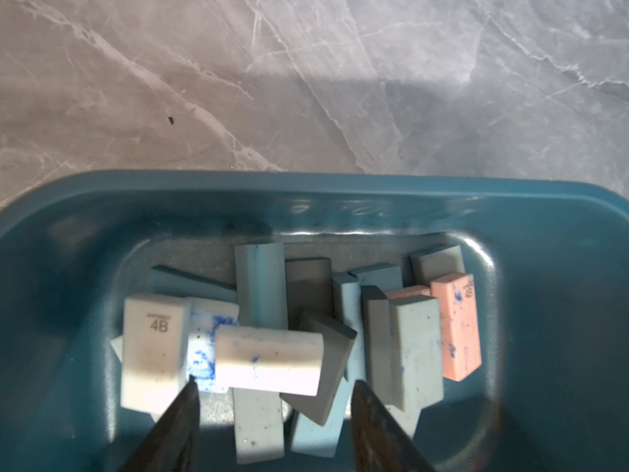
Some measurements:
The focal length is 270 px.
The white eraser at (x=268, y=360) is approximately 1.0 inches in width.
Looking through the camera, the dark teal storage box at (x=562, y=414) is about 5.2 inches away.
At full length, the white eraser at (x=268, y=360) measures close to 1.7 inches.
